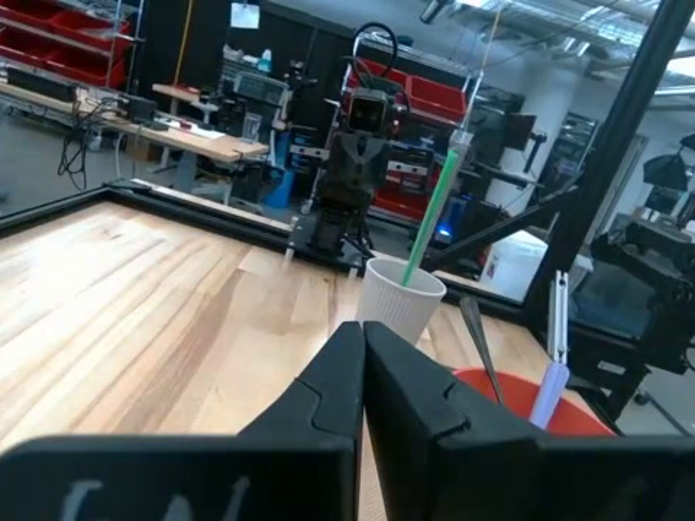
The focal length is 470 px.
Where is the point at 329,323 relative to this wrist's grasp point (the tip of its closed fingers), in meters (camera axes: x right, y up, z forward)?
(-0.027, -0.057, 0.466)

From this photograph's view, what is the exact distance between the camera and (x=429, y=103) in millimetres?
4191

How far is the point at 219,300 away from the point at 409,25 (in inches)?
177.13

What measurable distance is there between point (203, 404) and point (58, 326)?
153 millimetres

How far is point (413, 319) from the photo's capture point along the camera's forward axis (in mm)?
453

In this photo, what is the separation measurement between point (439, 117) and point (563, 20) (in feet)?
4.94

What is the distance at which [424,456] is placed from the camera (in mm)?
63

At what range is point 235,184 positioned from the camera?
2.54m

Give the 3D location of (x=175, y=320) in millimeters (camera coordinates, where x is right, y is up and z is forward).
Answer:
(-175, -61, 468)

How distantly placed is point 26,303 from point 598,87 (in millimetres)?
5068

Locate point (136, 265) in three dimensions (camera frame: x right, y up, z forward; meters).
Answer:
(-0.255, -0.006, 0.553)

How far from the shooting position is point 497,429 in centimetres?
6.0

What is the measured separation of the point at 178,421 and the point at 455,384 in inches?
12.41

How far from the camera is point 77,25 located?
145.95 inches

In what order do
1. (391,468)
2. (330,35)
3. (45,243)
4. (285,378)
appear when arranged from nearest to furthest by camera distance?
(391,468)
(285,378)
(45,243)
(330,35)

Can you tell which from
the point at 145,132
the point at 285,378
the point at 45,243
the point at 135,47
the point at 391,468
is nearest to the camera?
the point at 391,468

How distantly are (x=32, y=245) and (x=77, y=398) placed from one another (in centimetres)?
28.3

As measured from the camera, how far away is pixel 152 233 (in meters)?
0.66

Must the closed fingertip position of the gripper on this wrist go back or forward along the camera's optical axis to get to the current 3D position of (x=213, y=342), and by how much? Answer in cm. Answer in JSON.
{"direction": "forward", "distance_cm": 34.4}

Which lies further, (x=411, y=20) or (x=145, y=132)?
(x=411, y=20)

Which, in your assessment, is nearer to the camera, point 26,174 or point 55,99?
point 55,99

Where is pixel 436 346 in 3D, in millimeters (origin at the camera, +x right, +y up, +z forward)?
(113, -111, 609)

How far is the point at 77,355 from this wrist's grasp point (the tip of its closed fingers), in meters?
0.35

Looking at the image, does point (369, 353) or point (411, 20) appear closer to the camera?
point (369, 353)

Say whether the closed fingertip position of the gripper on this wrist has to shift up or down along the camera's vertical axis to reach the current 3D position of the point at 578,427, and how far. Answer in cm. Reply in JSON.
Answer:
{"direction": "down", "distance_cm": 11.8}

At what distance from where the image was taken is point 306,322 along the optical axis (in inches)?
22.02

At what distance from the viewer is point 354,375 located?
3.03 inches
